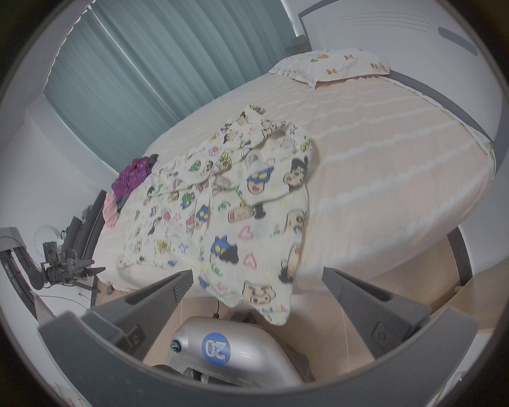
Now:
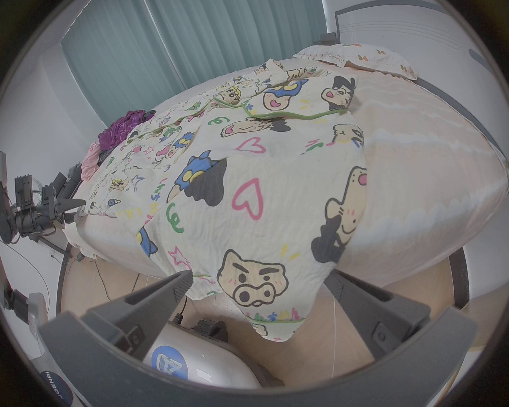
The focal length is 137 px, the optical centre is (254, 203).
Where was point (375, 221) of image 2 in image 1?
[307, 266]
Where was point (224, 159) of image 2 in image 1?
[235, 245]
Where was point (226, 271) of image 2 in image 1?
[245, 290]
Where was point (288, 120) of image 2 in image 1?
[264, 205]
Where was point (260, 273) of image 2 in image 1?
[261, 289]
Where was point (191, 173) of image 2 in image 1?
[219, 248]
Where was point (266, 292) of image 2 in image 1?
[266, 298]
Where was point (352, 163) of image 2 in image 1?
[292, 242]
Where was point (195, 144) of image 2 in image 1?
[213, 223]
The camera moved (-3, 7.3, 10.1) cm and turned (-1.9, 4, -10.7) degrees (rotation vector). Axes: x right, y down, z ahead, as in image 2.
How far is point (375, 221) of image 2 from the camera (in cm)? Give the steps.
Match in image 1: (307, 266)
Lens distortion: too large to triangulate
Estimated depth ≈ 6.3 cm
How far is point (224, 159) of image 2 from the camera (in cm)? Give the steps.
Match in image 1: (235, 245)
Lens distortion: small
With the camera's turn undone = (235, 245) rotated by (1.9, -4, 10.7) degrees = (218, 236)
Parallax in y = 236 − 159 = 77 px
Pixels from centre = 236 − 203 = 33 px
Depth = (focal length × move down − pixels from centre × move ahead) / parallax = (137 × 7.3 − 33 × 10.1) / 77 = (1000.1 − 333.3) / 77 = 666.8 / 77 = 8.7 cm
